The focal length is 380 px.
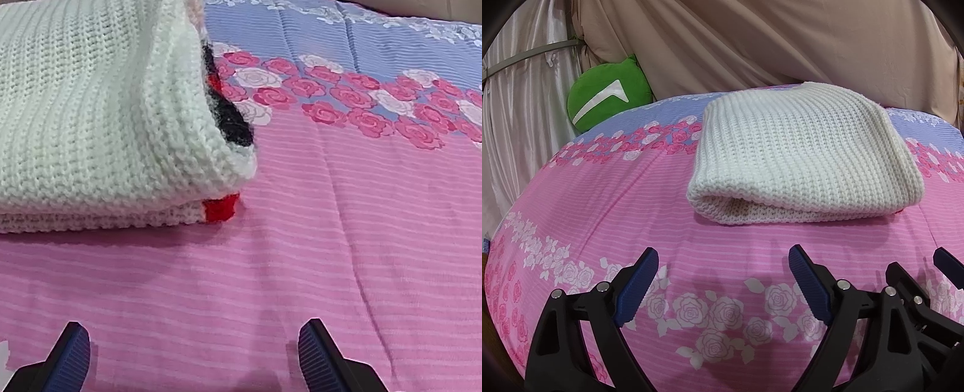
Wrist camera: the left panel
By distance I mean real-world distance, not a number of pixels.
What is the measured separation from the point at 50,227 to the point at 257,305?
9.5 centimetres

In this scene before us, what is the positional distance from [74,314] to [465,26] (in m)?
0.56

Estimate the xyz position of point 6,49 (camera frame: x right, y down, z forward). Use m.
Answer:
(-0.118, -0.079, 0.162)

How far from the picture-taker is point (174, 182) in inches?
5.01

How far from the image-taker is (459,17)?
48.6cm

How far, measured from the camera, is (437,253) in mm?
170

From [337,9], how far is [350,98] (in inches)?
9.68

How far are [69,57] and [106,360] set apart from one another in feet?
0.46

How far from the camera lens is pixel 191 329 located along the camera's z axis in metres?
0.13

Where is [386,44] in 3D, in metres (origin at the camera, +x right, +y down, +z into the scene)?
(0.160, -0.163, 0.370)

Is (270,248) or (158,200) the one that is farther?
(270,248)

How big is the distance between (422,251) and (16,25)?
0.25m

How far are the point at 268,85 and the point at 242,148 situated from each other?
0.16m

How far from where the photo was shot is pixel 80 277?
0.475 feet

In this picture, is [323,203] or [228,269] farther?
[323,203]

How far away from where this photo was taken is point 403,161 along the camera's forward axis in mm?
222

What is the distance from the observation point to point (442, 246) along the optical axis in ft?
0.57

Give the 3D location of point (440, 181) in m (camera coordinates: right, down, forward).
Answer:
(0.122, -0.011, 0.213)

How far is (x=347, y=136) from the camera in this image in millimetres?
235

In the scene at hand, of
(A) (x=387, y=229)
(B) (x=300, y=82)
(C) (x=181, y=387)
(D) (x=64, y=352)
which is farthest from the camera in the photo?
(B) (x=300, y=82)

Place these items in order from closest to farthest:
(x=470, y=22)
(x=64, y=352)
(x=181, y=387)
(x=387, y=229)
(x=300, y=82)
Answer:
(x=64, y=352) < (x=181, y=387) < (x=387, y=229) < (x=300, y=82) < (x=470, y=22)

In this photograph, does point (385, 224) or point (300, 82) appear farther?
point (300, 82)

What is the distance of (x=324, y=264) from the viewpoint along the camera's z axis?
16.0cm
